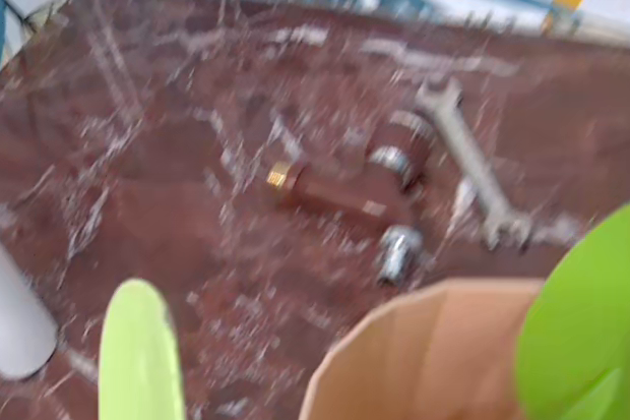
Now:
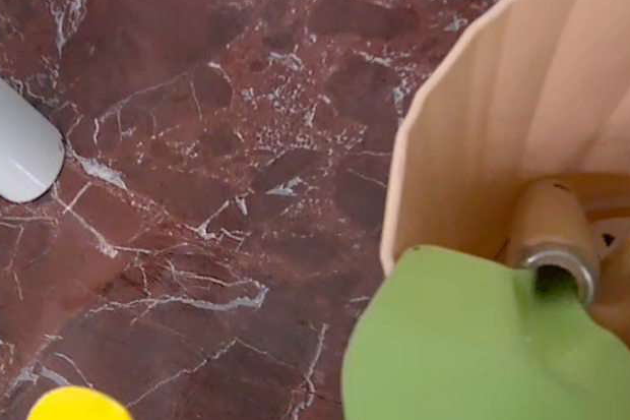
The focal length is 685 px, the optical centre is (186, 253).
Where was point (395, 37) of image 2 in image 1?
[334, 305]
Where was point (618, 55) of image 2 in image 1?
[471, 353]
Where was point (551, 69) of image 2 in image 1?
[425, 354]
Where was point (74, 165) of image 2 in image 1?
[62, 355]
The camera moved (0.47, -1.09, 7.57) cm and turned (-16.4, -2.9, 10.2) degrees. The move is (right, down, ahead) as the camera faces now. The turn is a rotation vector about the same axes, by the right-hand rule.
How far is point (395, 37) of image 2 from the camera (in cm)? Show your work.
Match in image 1: (334, 305)
Lens distortion: small, but non-square pixels can throw off triangulation
Depth ~ 32.7 cm
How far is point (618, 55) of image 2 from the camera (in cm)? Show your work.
Match in image 1: (471, 353)
Lens distortion: small, but non-square pixels can throw off triangulation
Depth ~ 20.2 cm
